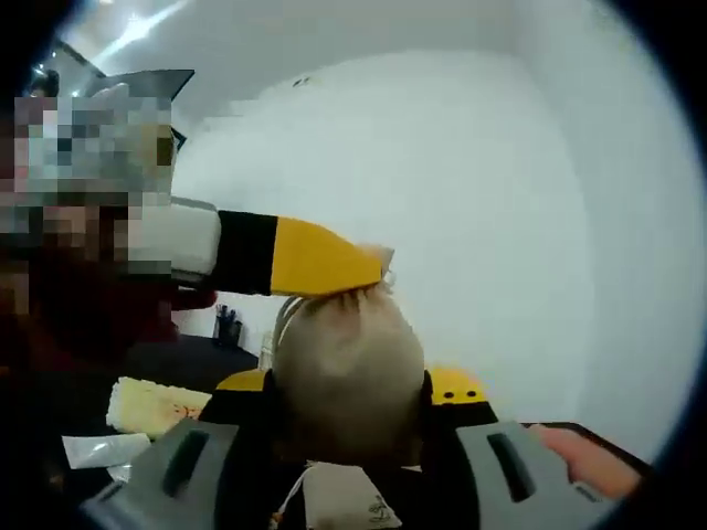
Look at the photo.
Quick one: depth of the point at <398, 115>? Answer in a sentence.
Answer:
The depth is 79.2 centimetres.
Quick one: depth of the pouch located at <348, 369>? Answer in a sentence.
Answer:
The depth is 8.4 centimetres.
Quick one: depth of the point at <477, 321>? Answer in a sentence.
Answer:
The depth is 50.6 centimetres.
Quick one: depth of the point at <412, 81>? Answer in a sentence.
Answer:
The depth is 83.8 centimetres.
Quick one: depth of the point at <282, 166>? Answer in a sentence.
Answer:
The depth is 91.4 centimetres.
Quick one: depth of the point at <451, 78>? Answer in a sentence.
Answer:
The depth is 76.9 centimetres.
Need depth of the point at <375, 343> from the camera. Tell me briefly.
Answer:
8.9 centimetres or so.
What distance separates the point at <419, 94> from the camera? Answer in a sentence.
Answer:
The camera is 79.7 centimetres from the point at <419, 94>.
